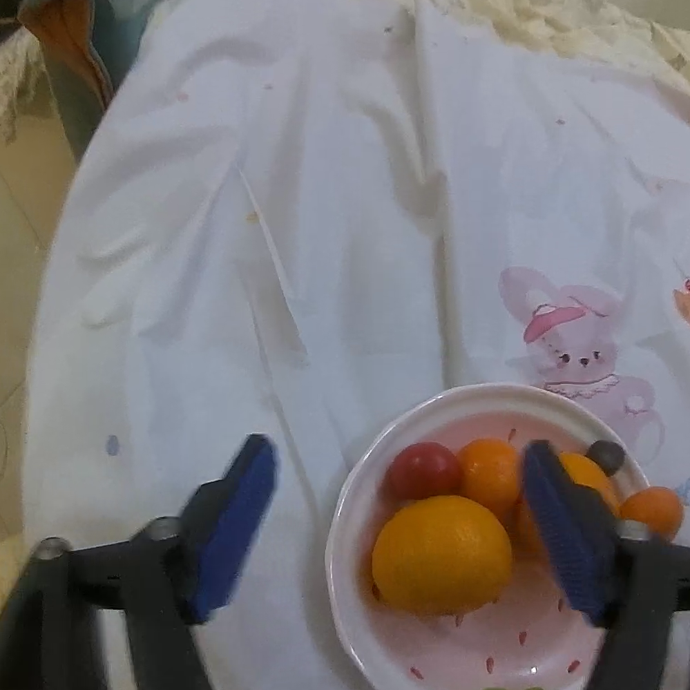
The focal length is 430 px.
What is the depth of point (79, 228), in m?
0.217
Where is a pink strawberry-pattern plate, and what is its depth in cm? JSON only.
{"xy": [503, 669], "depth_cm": 17.0}
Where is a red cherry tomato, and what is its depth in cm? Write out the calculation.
Position in the image: (427, 470)
Edge pixels: (385, 475), (459, 465)
Apparent size = sqrt((459 - 385)^2 + (475 - 465)^2) = 75 px
Physical size: about 3.6 cm
Depth = focal length * physical size / apparent size = 430 * 3.6 / 75 = 20.6 cm
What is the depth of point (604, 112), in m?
0.464
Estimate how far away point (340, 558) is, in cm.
17.3
